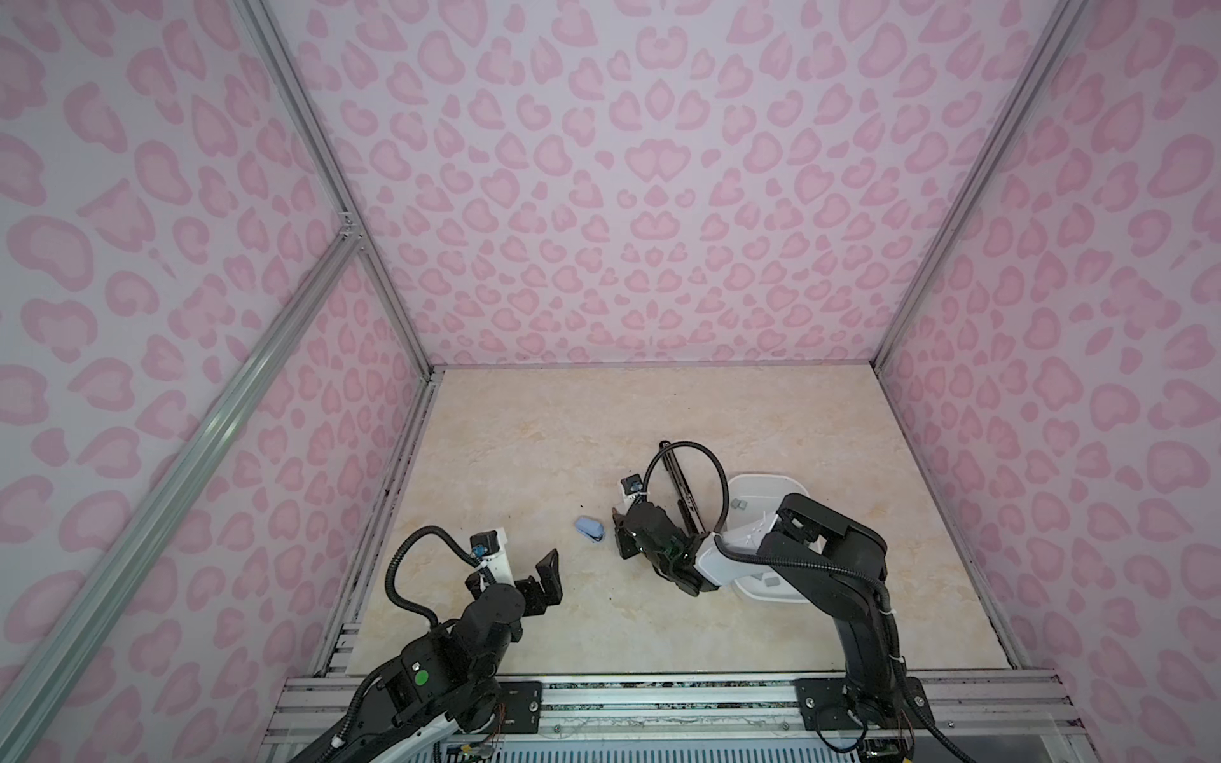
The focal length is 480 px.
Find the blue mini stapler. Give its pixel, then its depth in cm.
(594, 530), 91.5 cm
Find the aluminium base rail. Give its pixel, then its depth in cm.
(1001, 704), 76.3 cm
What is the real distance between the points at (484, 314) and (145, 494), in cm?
70.6
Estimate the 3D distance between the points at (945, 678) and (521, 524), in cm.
78.5
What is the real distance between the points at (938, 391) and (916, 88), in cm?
60.2
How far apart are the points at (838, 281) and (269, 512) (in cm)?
119.1
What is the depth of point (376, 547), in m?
0.947
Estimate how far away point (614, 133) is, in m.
0.858
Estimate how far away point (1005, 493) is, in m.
0.885
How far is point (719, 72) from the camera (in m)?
0.788
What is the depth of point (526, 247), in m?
1.017
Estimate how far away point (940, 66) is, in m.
0.777
